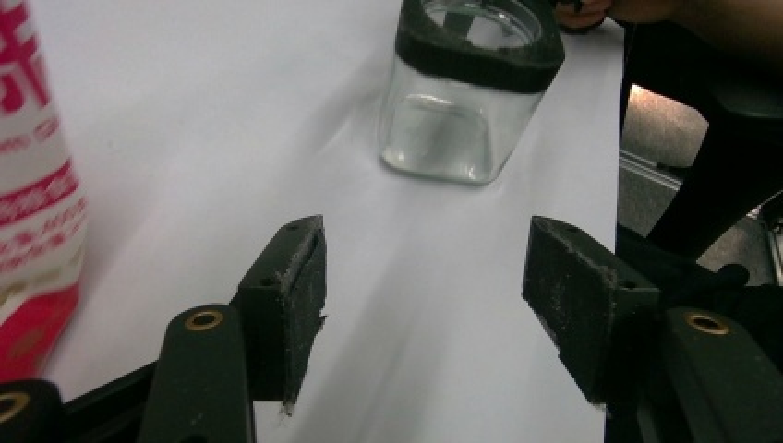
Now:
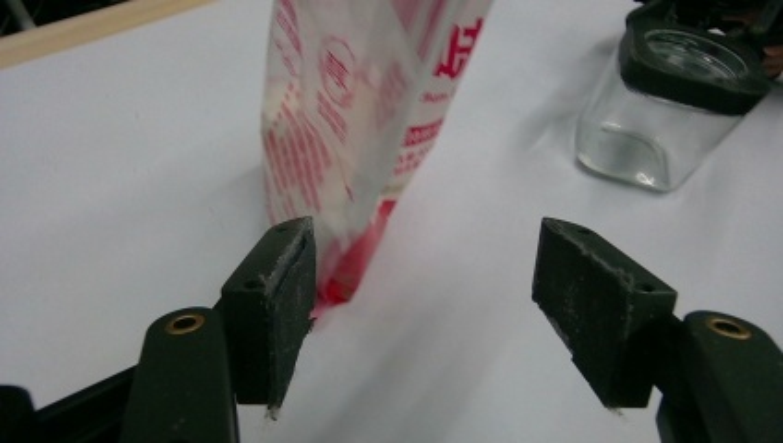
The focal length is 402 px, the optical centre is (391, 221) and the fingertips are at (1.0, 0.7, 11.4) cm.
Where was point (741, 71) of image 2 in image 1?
[538, 32]
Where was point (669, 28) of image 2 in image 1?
out of view
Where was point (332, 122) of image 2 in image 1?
out of view
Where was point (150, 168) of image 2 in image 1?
out of view
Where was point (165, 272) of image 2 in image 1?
out of view
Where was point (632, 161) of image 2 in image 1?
[448, 149]
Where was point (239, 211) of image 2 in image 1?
out of view
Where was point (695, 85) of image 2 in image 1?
[480, 61]
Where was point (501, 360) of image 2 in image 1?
out of view
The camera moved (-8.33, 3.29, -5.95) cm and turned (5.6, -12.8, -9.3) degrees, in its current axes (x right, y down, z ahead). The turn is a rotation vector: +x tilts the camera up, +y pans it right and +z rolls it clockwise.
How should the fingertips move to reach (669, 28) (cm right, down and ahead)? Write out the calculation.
Match in image 1: out of view, so can't triangulate
Estimated depth ≈ 25.1 cm
Right of the camera ≈ 17.5 cm
Down from the camera ≈ -12.2 cm
From the fingertips = (right, down, depth) - fingertips = (17.5, -12.2, 25.1) - (1.0, 0.7, 11.4) = (16.5, -12.9, 13.7) cm
Between the fingers? no
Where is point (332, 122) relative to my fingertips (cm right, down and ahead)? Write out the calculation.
Match in image 1: out of view, so can't triangulate
Estimated depth ≈ 14.0 cm
Right of the camera = (x - centre x) * depth / focal length = (332 - 391) * 14.0 / 402 = -2.1 cm
Down from the camera = (y - centre y) * depth / focal length = (122 - 221) * 14.0 / 402 = -3.4 cm
From the fingertips = (right, down, depth) - fingertips = (-2.1, -3.4, 14.0) - (1.0, 0.7, 11.4) = (-3.1, -4.1, 2.6) cm
Between the fingers? no
